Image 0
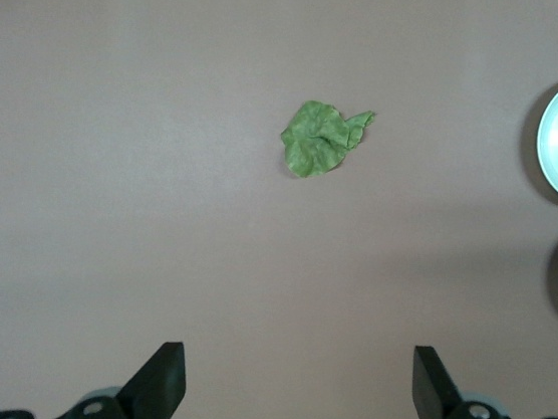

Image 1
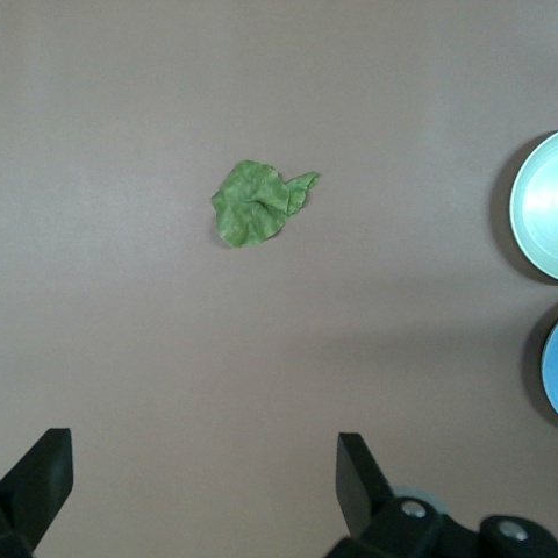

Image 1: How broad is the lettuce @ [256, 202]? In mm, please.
92
